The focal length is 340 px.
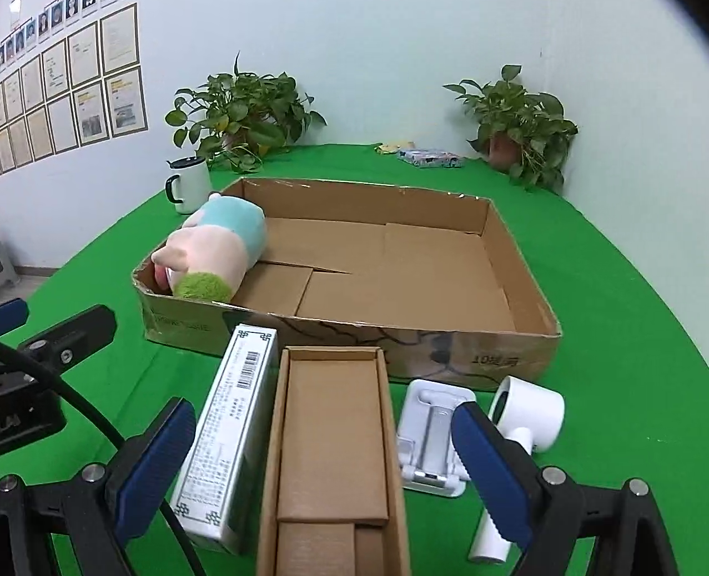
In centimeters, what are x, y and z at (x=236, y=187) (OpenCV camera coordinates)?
(-20.3, -17.7, 54.9)

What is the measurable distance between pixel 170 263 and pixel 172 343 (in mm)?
89

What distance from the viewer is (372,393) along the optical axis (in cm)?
24.9

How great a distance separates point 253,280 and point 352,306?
13.9 cm

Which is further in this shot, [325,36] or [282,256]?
[325,36]

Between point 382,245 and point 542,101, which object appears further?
point 542,101

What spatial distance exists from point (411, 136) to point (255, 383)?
3.985 ft

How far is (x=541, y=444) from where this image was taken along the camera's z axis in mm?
223

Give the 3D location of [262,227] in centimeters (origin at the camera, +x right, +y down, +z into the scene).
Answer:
(-12.4, -8.3, 44.5)

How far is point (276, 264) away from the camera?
47.0 centimetres

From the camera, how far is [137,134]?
4.098 ft

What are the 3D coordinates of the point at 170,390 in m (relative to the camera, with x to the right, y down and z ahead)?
(-0.179, 0.101, 0.287)

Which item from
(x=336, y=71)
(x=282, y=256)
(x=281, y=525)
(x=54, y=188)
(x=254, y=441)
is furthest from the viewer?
(x=54, y=188)

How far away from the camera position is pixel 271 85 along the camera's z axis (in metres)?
1.049

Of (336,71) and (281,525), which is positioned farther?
(336,71)

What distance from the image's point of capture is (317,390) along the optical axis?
0.817ft

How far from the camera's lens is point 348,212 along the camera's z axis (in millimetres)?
574

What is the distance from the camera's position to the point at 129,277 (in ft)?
1.484

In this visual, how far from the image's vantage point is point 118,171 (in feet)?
4.413

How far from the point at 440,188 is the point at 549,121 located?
46.4cm

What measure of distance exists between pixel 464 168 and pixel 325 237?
73.6 cm

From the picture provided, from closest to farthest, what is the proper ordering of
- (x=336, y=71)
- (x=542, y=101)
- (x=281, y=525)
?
1. (x=281, y=525)
2. (x=542, y=101)
3. (x=336, y=71)

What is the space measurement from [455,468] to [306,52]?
1.360 m
